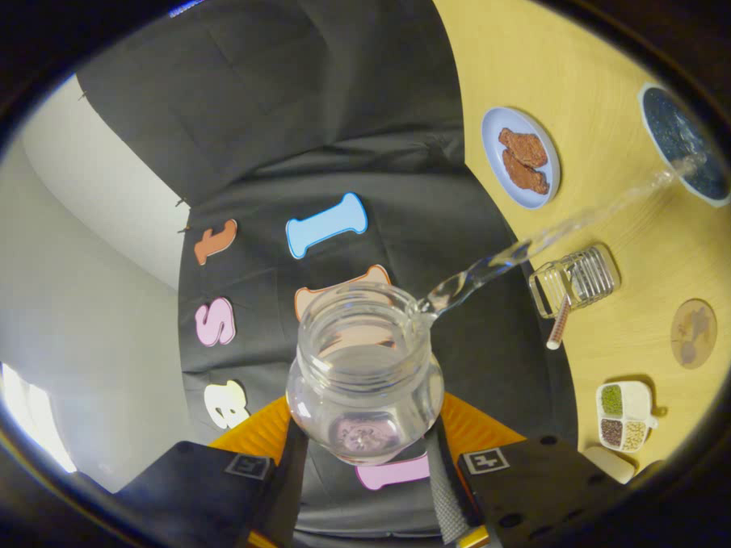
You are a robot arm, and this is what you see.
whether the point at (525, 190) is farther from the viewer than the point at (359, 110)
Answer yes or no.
No
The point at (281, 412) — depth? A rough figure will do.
11 cm
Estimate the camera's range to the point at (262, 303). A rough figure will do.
84 cm
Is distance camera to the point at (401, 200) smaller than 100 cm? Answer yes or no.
Yes
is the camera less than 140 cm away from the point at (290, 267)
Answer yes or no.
Yes
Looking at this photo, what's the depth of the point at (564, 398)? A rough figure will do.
45 cm
